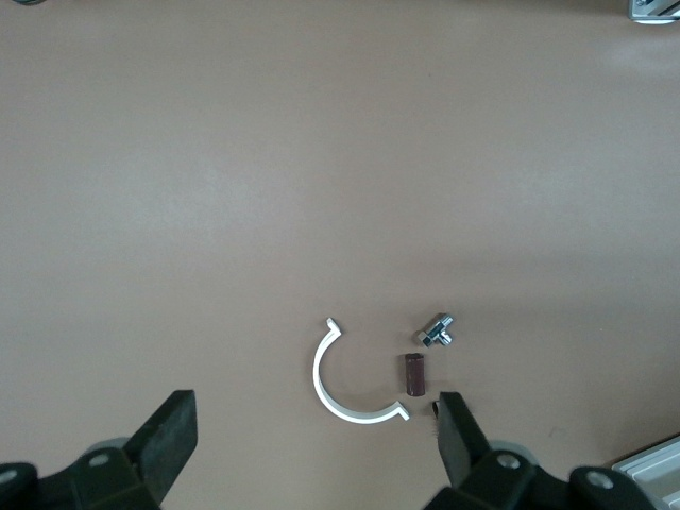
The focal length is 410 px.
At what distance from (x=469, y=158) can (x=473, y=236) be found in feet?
0.39

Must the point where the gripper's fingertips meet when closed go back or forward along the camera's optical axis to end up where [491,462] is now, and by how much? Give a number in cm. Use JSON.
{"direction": "back", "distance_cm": 5.8}

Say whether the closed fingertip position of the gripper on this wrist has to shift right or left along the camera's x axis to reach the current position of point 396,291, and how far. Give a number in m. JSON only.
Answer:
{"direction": "right", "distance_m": 0.094}

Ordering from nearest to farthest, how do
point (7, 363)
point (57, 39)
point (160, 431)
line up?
1. point (160, 431)
2. point (57, 39)
3. point (7, 363)

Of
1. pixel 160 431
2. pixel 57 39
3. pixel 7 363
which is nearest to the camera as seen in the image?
pixel 160 431

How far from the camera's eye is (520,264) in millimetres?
646

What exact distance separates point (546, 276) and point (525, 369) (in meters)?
0.15

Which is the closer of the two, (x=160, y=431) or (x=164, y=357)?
(x=160, y=431)

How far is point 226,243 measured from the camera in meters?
0.64

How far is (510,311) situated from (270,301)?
380mm

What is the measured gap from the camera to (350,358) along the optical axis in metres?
0.66

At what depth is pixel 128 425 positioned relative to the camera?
25.99 inches

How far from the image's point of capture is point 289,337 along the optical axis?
0.65 metres

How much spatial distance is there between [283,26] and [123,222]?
38.4cm

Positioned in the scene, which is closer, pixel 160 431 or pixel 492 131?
pixel 160 431

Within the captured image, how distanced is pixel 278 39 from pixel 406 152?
0.25 metres

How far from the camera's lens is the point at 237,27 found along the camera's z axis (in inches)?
23.99

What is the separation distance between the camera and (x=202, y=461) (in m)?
0.67

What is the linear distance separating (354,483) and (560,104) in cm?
68.5

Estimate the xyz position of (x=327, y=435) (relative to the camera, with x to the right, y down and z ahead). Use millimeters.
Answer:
(-25, 284, 665)

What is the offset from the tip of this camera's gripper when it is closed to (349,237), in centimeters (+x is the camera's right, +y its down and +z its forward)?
(1.9, -9.6, 47.4)

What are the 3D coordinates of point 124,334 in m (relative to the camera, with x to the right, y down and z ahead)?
(-0.346, 0.118, 0.647)

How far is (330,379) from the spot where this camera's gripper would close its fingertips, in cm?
51.0

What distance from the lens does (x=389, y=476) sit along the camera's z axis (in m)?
0.67

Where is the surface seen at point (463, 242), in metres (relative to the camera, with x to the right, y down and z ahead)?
(0.188, -0.026, 0.642)

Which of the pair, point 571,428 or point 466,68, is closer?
point 466,68

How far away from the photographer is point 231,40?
61.1cm
